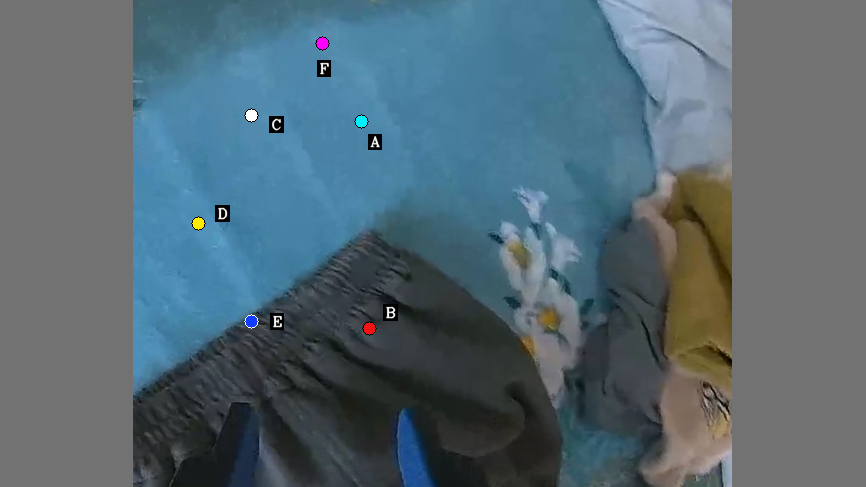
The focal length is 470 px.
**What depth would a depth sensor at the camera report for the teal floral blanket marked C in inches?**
About 12 in.

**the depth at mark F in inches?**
13 in, roughly.

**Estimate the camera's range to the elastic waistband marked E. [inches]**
Approximately 11 in.

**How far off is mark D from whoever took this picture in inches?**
I'd say 11 in.

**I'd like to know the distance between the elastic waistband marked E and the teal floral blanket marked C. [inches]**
About 6 in apart.

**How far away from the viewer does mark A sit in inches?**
13 in, roughly.

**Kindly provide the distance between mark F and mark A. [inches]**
3 in or so.

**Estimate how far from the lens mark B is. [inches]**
12 in, roughly.

